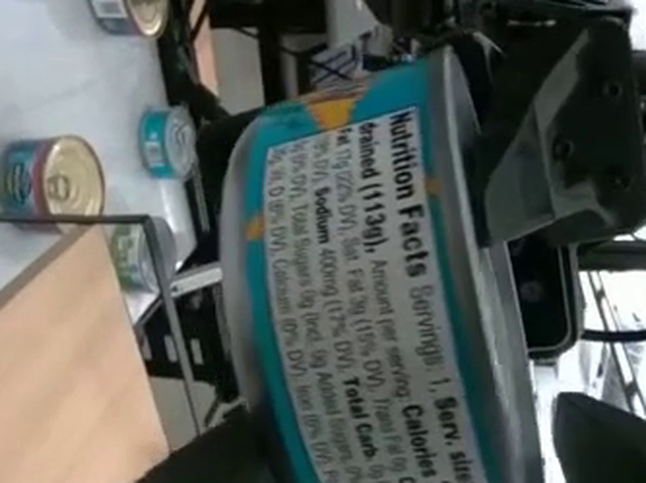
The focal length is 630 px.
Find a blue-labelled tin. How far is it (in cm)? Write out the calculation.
Position in the image: (167, 128)
Edge pixels: (167, 109), (167, 177)
Size in the image = 177 − 109 = 68 px
True size ≈ 7.8 cm
Depth = focal length × true size ÷ size in the image = 630 × 7.8 ÷ 68 = 72.3 cm
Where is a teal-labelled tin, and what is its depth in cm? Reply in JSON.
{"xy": [435, 408], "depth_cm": 9.1}
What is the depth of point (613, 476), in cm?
8.4
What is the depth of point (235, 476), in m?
0.075
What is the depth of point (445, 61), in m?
0.096
